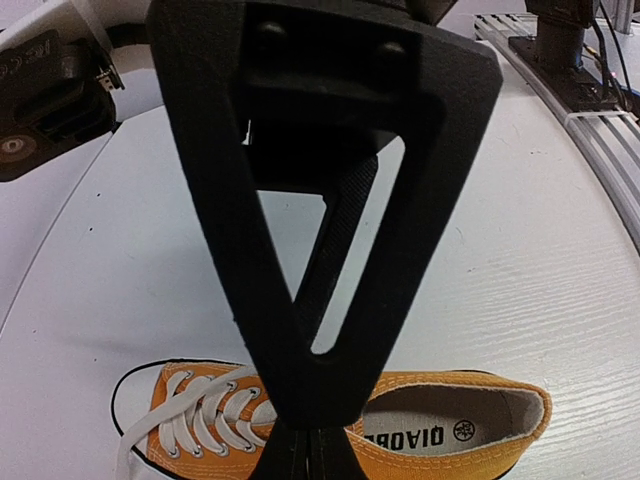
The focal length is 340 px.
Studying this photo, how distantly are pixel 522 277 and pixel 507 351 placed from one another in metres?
0.056

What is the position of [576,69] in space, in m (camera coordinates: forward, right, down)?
(0.295, 0.325, -0.201)

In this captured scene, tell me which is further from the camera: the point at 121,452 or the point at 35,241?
the point at 35,241

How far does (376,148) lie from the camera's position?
0.116 meters

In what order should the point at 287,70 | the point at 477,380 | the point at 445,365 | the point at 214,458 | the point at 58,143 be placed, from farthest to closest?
the point at 445,365
the point at 214,458
the point at 477,380
the point at 58,143
the point at 287,70

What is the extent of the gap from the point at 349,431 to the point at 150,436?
118 millimetres

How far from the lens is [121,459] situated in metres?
0.189

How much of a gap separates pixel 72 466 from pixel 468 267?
0.357 m

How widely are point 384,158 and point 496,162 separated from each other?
107mm

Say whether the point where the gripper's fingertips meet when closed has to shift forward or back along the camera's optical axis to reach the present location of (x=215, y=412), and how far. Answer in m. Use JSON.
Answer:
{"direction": "forward", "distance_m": 0.058}

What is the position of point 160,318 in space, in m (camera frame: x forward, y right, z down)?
(0.267, -0.129, 0.073)

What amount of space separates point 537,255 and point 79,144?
0.271 metres

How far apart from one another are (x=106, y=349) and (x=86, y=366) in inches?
1.17

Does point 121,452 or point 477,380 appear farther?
point 121,452

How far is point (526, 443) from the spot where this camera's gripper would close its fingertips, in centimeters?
8.5

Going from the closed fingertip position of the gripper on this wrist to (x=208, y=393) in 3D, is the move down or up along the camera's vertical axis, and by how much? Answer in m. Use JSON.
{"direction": "down", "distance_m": 0.031}

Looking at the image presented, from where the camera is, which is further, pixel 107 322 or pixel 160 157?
pixel 160 157

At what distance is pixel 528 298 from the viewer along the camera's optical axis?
193 millimetres

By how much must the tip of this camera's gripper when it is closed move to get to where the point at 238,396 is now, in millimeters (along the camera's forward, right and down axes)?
(57, -36, 27)

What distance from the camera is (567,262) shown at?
0.198 meters

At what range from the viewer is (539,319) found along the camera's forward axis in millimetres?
182

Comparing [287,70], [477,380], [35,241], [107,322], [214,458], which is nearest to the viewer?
[287,70]

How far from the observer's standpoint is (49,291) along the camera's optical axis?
33.9cm

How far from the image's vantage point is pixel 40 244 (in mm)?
422

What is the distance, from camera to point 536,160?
0.263 m

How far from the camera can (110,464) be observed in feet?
0.620

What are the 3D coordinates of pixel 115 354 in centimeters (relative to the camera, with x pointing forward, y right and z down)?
(25.4, -17.3, 10.7)
